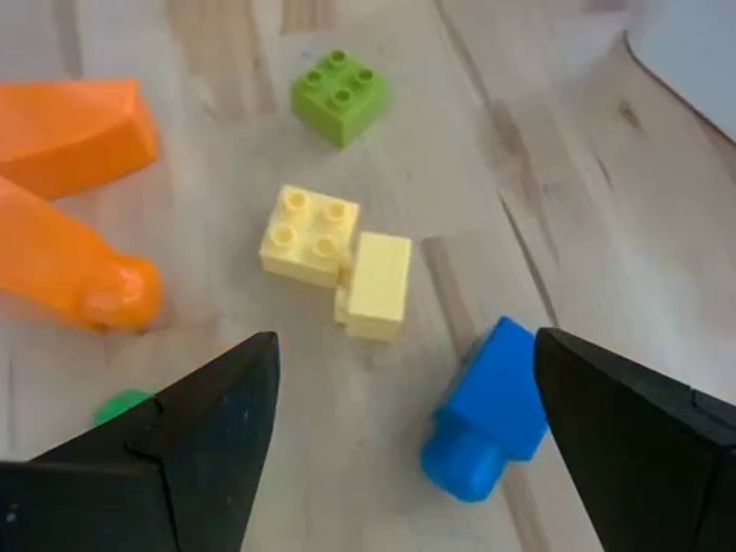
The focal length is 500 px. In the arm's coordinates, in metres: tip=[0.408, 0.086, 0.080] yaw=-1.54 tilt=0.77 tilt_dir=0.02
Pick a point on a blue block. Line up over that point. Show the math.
Blue block: pixel (488, 407)
Where the gripper would land: (398, 414)
Offset right in the picture ≈ 0.027 m
Offset up in the picture ≈ -0.002 m
Picture right, in the arm's axes = (cos(yaw), sin(yaw)) = (cos(-1.54), sin(-1.54)) = (0.031, -1.000)
Picture up, in the arm's axes = (-sin(yaw), cos(yaw)) = (1.000, 0.031)
Move = offset right × picture right + offset up × picture up = 0.027 × (0.031, -1.000) + (-0.002) × (1.000, 0.031) = (-0.001, -0.027) m
Goal = tip + move = (0.408, 0.086) + (-0.001, -0.027) = (0.407, 0.059) m
Length of the move = √((-0.001)² + (-0.027)²) = 0.027 m
Already lined up (within 0.02 m)? 0.027 ≥ 0.02, so no
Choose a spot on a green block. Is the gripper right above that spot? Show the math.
Green block: pixel (341, 92)
Where the gripper would land: (398, 414)
Offset right in the picture ≈ -0.024 m
Offset up in the picture ≈ 0.133 m
Picture right, in the arm's axes = (cos(yaw), sin(yaw)) = (cos(-1.54), sin(-1.54)) = (0.031, -1.000)
Picture up, in the arm's axes = (-sin(yaw), cos(yaw)) = (1.000, 0.031)
Move = offset right × picture right + offset up × picture up = -0.024 × (0.031, -1.000) + 0.133 × (1.000, 0.031) = (0.132, 0.028) m
Goal = tip + move = (0.408, 0.086) + (0.132, 0.028) = (0.540, 0.114) m
Length of the move = √(0.132² + 0.028²) = 0.135 m
Lined up (within 0.02 m)? 0.135 ≥ 0.02, so no
